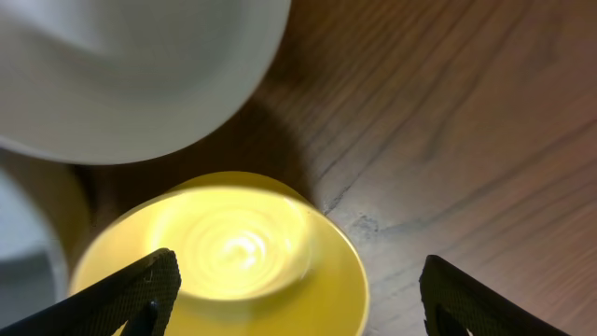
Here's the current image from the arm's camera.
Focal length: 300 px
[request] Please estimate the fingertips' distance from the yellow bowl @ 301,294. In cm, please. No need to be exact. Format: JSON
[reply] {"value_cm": 9}
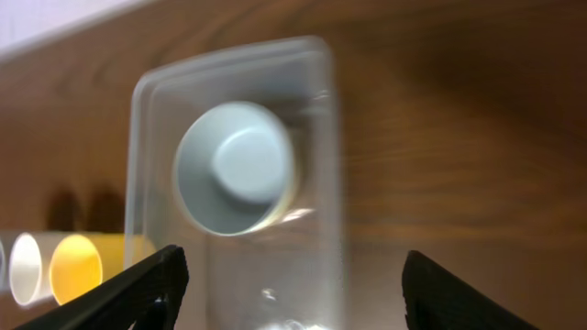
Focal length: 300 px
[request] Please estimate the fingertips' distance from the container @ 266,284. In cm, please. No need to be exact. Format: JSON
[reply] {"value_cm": 24}
